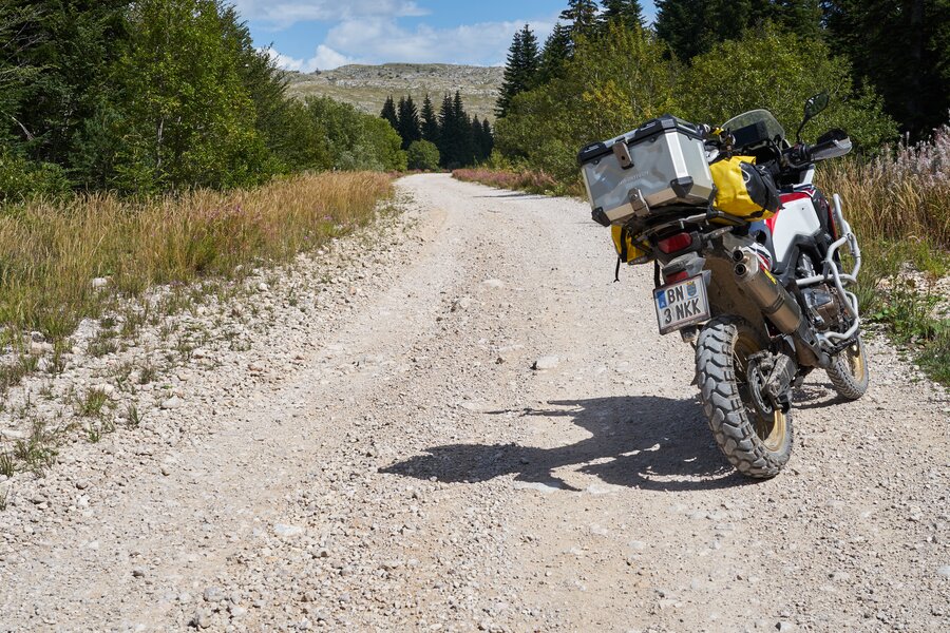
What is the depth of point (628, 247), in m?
3.73
